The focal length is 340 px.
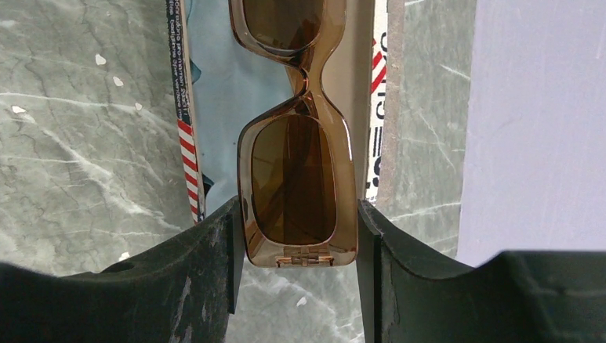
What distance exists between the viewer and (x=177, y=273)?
0.072 m

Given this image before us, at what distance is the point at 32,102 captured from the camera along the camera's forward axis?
136 millimetres

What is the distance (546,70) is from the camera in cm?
31.0

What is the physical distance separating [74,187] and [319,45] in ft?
0.400

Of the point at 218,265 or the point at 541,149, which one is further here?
the point at 541,149

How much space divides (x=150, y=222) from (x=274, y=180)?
0.081 m

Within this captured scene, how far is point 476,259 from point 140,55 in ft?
1.431

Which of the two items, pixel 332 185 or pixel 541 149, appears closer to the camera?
pixel 332 185

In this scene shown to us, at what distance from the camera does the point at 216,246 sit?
0.322 feet

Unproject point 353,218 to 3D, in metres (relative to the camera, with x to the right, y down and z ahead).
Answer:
(0.020, 0.019, 0.134)

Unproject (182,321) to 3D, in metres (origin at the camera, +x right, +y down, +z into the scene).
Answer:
(-0.025, 0.031, 0.071)

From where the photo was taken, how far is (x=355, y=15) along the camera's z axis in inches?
5.53

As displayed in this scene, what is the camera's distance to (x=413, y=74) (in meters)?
0.292

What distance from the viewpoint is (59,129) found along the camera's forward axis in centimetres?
14.3

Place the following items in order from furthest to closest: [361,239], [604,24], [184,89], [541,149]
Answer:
[541,149] > [604,24] > [184,89] > [361,239]

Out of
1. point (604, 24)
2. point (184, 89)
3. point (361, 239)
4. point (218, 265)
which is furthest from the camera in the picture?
point (604, 24)

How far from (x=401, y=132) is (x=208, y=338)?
25.2cm

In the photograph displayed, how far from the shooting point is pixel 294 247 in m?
0.137

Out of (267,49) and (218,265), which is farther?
(267,49)

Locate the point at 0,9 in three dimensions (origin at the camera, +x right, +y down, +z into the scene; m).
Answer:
(-0.108, -0.058, 0.124)

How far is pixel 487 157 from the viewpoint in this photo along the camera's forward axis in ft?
1.242
